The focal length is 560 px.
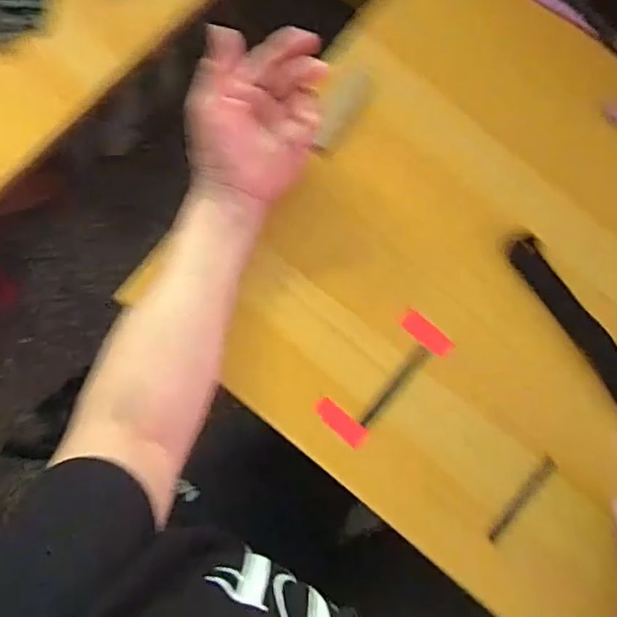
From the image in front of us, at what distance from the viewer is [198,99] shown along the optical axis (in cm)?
40.3

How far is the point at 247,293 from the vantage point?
1.496 feet

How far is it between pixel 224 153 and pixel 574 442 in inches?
14.87

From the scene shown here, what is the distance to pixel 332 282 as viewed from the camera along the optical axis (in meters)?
0.471

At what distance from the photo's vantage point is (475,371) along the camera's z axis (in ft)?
1.580

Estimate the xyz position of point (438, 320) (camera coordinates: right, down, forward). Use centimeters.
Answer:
(11.3, 1.0, 48.1)

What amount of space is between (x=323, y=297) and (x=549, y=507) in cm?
25.9

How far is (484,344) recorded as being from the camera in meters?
0.483

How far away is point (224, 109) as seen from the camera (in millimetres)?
408

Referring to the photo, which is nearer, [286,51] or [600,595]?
[286,51]

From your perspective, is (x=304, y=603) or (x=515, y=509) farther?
(x=515, y=509)

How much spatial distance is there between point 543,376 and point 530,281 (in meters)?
0.082

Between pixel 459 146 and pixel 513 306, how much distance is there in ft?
0.486

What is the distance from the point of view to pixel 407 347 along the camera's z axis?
1.565 ft

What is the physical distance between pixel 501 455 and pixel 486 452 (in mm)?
14

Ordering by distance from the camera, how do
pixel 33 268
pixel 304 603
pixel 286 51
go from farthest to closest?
pixel 33 268 > pixel 286 51 > pixel 304 603

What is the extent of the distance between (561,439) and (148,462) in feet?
1.116

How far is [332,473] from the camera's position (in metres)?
0.457

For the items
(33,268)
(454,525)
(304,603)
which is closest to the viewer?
(304,603)

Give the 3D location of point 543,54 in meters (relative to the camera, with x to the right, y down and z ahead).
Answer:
(0.219, -0.236, 0.505)

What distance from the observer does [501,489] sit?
18.56 inches

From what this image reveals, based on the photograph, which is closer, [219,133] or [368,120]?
[219,133]

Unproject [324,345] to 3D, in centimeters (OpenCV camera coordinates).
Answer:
(1.3, 3.1, 47.0)
